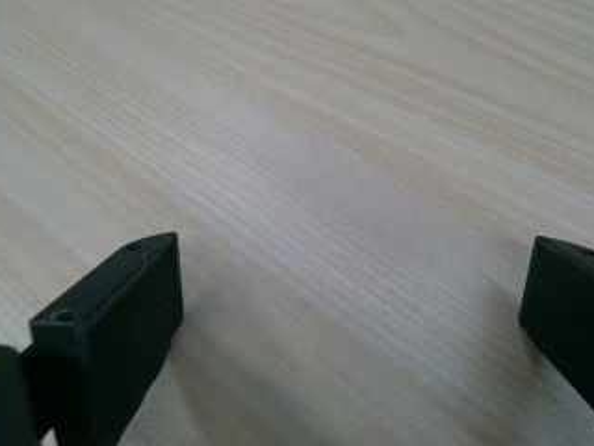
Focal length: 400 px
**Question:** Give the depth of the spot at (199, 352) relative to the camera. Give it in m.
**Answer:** 0.100m.

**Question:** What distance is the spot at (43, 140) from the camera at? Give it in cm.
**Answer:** 13.2cm.

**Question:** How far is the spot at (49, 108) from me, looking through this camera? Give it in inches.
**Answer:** 5.5in.

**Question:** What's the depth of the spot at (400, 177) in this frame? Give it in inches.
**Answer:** 4.7in.

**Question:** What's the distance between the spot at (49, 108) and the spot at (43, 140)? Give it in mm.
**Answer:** 14mm.

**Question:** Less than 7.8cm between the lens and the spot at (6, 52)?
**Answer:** No.

